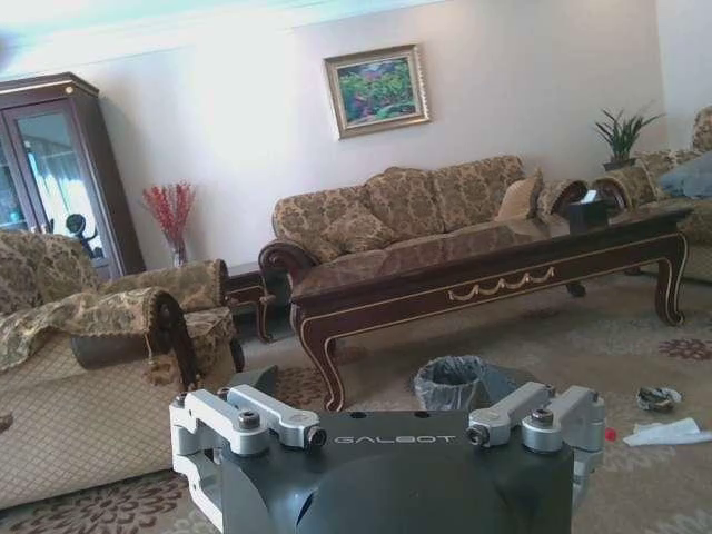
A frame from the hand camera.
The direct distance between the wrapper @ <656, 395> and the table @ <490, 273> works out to 0.69 m.
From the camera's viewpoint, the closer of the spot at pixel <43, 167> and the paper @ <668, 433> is the paper @ <668, 433>.
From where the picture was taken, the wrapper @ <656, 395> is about 1.34 m away.
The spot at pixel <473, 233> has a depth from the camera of 2.51 m.
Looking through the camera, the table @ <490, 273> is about 1.77 m away.
